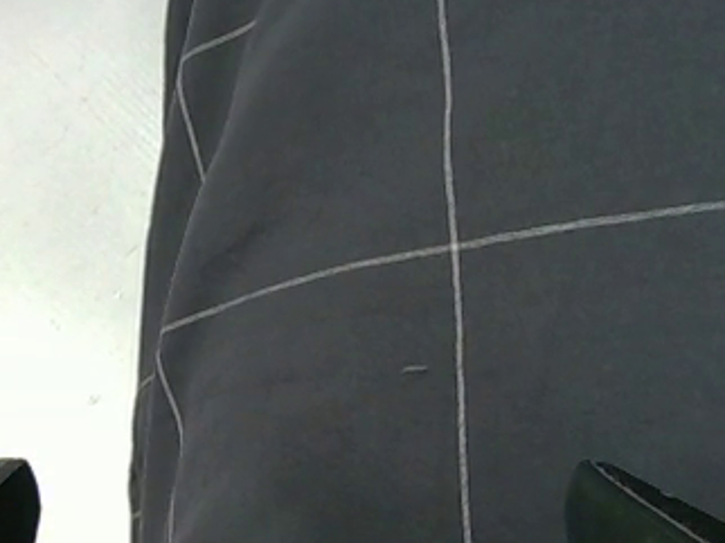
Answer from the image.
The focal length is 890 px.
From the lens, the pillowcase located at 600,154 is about 7.5 inches away.
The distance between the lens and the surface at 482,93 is 8.0 inches.
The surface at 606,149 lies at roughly 7.5 inches from the camera.
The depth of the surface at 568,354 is 7.2 inches.
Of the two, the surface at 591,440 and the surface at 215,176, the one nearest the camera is the surface at 591,440.
